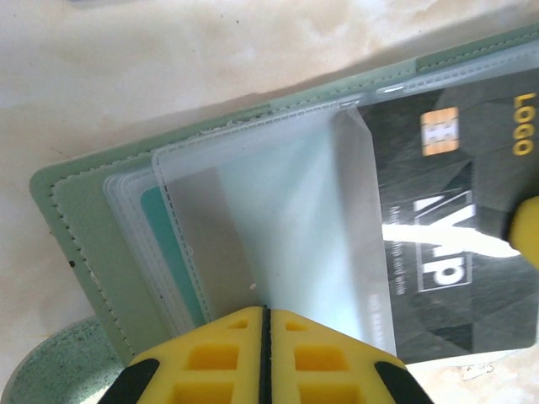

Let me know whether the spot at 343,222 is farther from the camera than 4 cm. yes
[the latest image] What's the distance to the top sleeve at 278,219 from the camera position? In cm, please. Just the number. 8.5
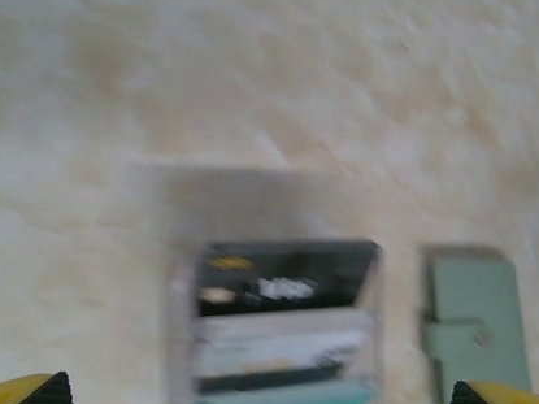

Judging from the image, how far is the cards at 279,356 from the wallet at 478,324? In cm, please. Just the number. 15.9
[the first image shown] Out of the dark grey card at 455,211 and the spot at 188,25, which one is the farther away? dark grey card at 455,211
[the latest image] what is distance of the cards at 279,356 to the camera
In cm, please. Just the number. 24.8
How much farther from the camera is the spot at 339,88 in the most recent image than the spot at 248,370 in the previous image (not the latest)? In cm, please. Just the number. 29.9
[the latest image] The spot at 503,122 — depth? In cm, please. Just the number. 41.2
